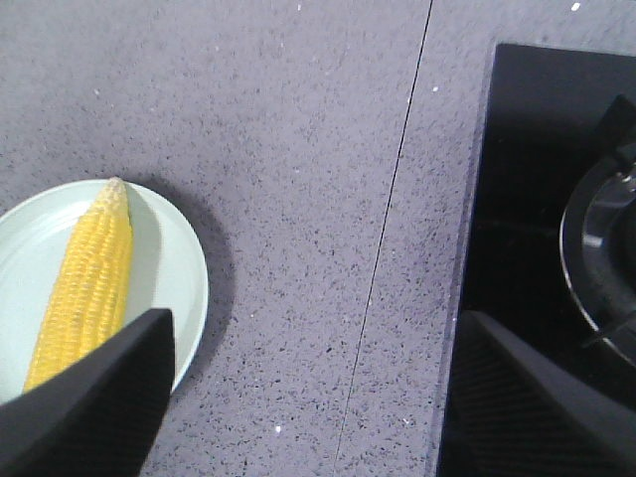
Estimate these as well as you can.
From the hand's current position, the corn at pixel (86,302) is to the left.
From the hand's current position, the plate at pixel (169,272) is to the left.
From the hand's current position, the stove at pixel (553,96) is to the right.
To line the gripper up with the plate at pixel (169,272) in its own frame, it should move 11cm to the left and 9cm down.
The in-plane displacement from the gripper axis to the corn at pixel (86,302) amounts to 15cm to the left and 9cm down.
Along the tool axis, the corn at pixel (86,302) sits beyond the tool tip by 18cm.
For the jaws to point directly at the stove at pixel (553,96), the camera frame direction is up.
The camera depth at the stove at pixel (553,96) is 39cm.
